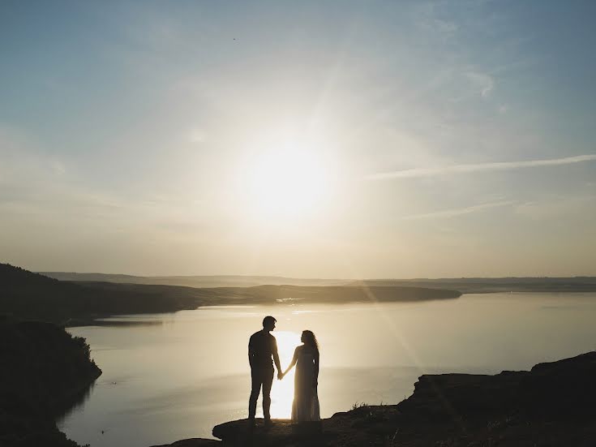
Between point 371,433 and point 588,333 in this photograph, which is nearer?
point 371,433

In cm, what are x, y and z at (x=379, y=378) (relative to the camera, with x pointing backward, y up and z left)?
(-4277, -1272, -666)

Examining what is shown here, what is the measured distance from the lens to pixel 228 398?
3801 centimetres

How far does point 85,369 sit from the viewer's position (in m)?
45.2

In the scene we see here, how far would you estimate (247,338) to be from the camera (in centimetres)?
7043

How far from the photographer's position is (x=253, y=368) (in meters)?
13.6

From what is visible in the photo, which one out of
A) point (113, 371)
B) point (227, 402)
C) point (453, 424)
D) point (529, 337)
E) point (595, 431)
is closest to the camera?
point (595, 431)

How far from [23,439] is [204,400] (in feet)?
74.5

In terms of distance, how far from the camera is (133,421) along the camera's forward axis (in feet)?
105

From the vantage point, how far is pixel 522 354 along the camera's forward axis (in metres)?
50.0

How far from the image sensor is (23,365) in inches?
1509

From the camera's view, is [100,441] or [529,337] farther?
[529,337]

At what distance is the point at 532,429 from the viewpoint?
1145 cm

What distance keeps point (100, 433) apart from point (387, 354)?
33.0 metres

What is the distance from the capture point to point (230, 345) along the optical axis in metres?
65.6

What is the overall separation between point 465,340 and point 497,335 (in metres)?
5.90

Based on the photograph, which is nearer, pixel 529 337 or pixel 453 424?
pixel 453 424

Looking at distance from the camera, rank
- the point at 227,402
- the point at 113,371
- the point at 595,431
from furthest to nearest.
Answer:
the point at 113,371
the point at 227,402
the point at 595,431

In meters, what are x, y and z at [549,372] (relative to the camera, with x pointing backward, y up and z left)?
(-13.02, -3.77, -6.34)

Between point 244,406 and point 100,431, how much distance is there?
9318mm

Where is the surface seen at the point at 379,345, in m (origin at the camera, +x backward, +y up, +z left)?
(-63.18, -14.78, -9.85)

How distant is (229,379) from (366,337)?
30722 millimetres

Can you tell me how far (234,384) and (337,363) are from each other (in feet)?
39.6
